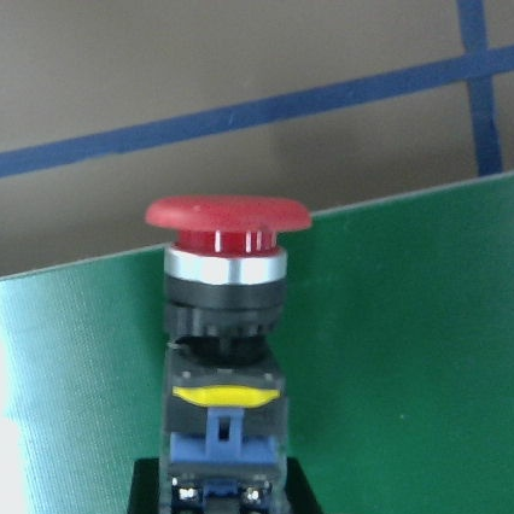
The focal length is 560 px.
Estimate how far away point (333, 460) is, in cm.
17.0
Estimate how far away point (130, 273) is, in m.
0.167
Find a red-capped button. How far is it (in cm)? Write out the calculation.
Pixel: (237, 226)
Edges: (157, 226), (309, 226)
Apparent size = 309 - 157 = 152 px
Actual size ~ 3.7 cm
Distance from the camera = focal length * actual size / apparent size = 560 * 3.7 / 152 = 13.6 cm
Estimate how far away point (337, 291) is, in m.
0.165
